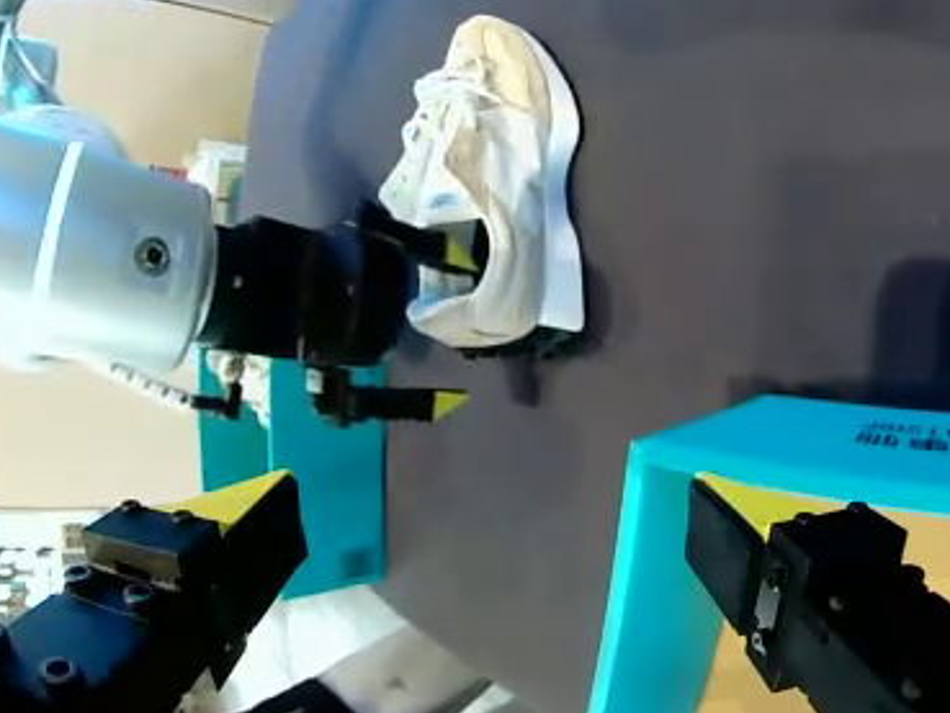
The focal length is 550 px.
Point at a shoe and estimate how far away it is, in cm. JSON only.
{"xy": [498, 178], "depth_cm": 36.3}
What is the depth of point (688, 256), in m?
0.339
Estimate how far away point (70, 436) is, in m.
1.917
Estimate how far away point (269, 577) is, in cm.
8.5
